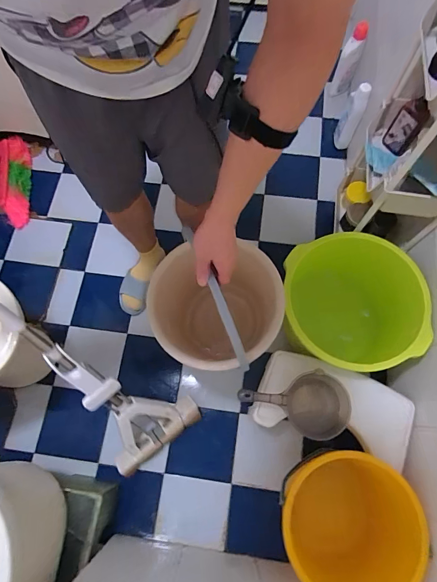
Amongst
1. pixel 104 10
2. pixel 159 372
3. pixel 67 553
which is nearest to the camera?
pixel 104 10

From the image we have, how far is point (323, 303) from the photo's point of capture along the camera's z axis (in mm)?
1094

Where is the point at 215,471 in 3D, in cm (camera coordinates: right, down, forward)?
(-0.8, 54.9, 98.1)

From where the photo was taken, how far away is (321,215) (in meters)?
1.27

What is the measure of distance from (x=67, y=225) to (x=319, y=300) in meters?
0.99

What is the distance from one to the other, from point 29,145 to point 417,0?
1.44 metres

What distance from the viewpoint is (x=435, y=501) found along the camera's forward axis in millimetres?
713

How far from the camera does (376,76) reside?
3.570 ft

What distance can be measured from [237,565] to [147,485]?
1.121 feet

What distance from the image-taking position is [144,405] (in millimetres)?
902

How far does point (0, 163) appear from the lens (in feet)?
4.20

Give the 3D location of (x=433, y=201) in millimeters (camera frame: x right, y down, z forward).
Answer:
(562, -232, 881)

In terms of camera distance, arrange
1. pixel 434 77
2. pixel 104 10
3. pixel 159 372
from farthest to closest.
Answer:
pixel 159 372 > pixel 434 77 > pixel 104 10

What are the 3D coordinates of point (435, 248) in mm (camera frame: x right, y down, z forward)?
(579, -113, 891)

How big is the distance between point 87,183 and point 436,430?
0.98 meters

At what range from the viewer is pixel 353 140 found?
130.4 cm

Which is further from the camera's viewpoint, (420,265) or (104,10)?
(420,265)

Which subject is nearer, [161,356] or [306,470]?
[306,470]

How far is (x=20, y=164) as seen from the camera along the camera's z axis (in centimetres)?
133.3

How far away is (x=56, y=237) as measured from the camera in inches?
50.87

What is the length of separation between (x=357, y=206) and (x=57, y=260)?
1.10 m

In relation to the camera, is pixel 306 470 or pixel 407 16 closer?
pixel 306 470

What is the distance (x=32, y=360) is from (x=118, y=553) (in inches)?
25.29
